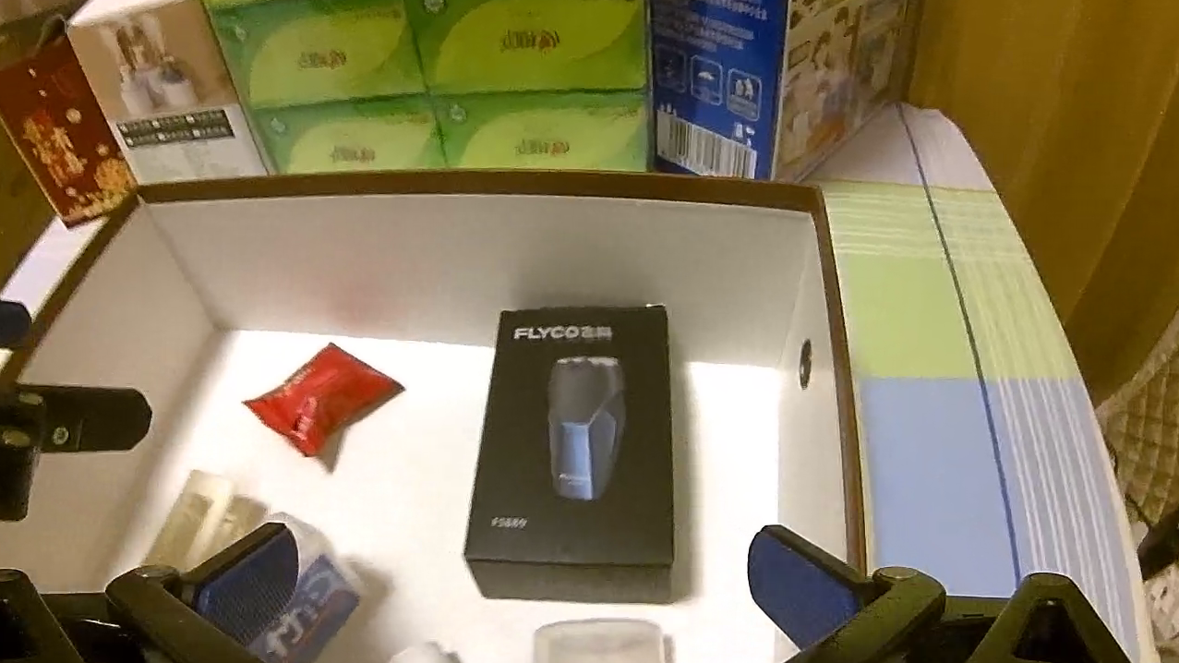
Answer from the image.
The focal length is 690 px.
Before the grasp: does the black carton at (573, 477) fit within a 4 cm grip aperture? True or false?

False

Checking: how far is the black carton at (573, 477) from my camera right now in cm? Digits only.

26.4

